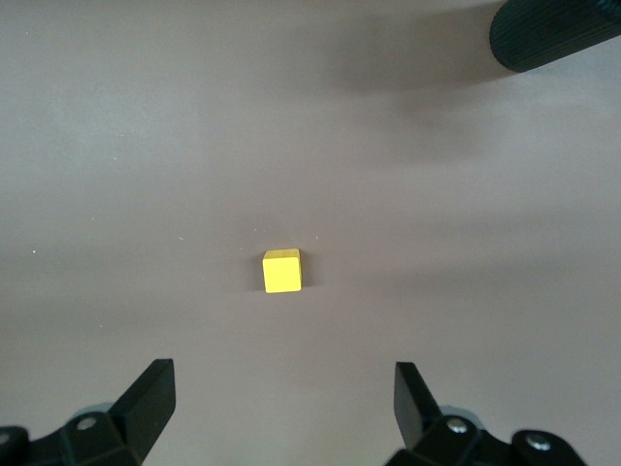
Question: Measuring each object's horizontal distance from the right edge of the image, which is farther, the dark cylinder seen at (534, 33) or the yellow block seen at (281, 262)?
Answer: the yellow block

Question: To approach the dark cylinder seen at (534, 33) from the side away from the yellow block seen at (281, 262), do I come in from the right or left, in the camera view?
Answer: right

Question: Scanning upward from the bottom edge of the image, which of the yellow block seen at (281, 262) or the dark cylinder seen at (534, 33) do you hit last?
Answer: the dark cylinder

